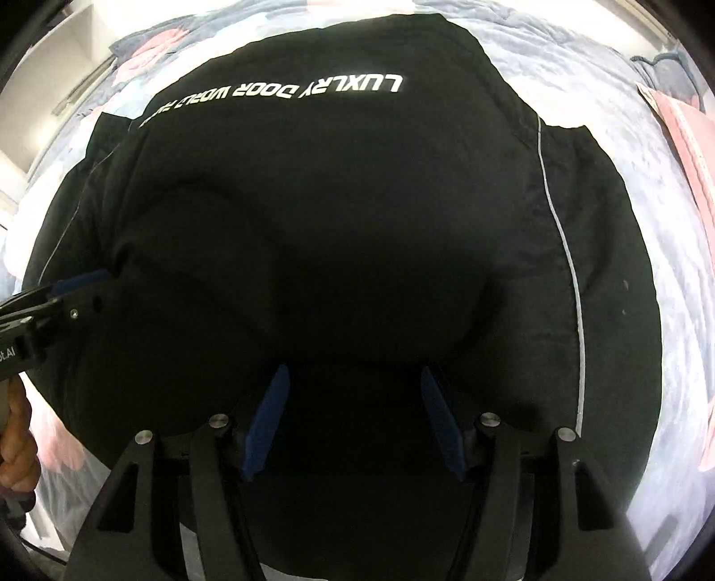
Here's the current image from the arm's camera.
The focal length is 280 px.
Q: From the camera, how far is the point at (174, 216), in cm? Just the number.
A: 11.9
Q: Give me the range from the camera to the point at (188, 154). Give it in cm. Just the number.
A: 11.9
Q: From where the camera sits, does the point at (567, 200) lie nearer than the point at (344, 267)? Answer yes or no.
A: No.
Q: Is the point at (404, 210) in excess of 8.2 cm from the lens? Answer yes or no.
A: Yes.
